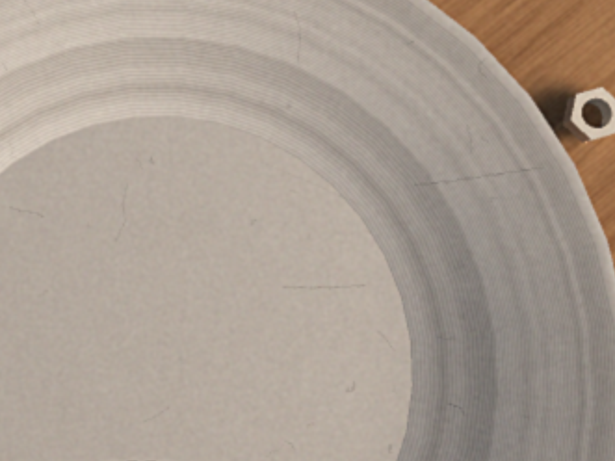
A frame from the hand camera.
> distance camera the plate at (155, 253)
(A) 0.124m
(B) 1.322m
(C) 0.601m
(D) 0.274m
D
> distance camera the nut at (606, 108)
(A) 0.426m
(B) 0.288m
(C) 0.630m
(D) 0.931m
B
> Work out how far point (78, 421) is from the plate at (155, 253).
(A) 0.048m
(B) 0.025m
A
